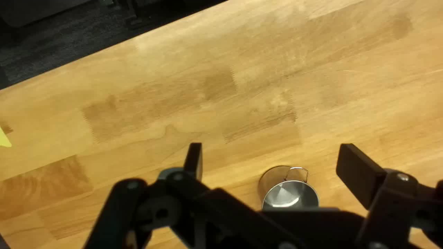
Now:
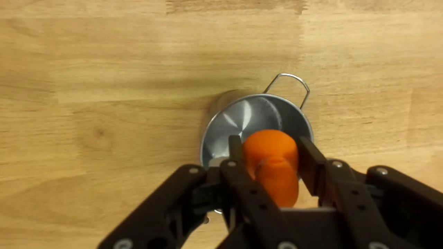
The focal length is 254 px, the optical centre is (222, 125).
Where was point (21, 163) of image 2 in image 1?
hidden
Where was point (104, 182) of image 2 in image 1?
hidden
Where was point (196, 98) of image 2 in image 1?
[251, 178]
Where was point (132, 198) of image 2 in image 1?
hidden
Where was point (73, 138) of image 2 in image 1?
hidden
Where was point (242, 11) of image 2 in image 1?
[263, 130]
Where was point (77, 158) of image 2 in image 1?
hidden
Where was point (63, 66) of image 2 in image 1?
hidden
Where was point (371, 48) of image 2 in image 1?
[343, 124]
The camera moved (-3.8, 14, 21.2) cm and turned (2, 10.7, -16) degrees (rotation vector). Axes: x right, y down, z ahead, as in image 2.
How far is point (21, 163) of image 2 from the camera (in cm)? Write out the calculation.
Same point in image 1: hidden, so can't triangulate
Estimated depth ≈ 25.4 cm
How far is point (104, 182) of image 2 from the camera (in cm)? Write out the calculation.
Same point in image 1: hidden, so can't triangulate
Estimated depth ≈ 26.8 cm
